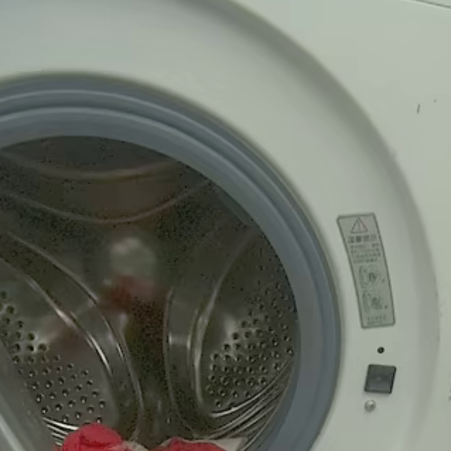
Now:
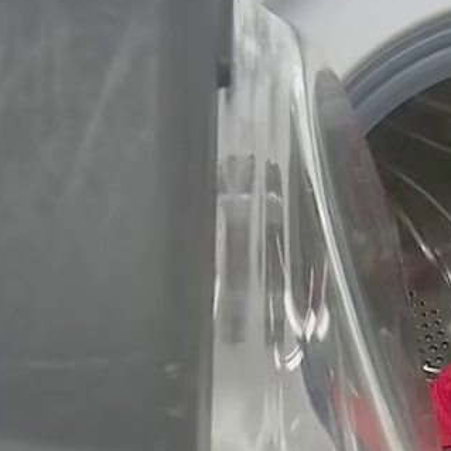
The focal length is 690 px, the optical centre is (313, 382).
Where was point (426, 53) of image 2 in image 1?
out of view
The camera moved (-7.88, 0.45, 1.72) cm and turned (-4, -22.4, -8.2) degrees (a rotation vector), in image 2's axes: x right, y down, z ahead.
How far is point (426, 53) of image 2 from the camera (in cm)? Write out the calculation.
Same point in image 1: out of view, so can't triangulate
Estimated depth ≈ 40.2 cm
